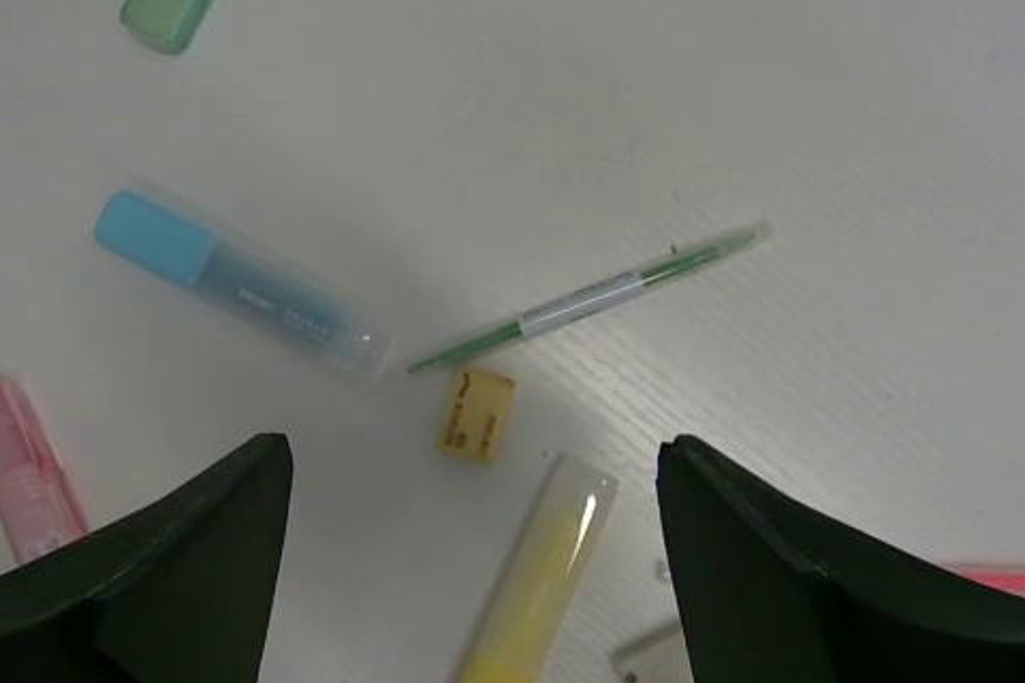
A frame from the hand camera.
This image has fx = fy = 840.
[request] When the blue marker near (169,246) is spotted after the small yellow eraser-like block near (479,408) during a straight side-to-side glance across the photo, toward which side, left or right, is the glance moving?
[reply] Left.
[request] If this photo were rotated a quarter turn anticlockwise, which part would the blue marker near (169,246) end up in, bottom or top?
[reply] Bottom.
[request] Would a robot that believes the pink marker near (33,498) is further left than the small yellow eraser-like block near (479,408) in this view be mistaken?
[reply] No.
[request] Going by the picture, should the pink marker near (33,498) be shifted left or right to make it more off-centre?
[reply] Left.
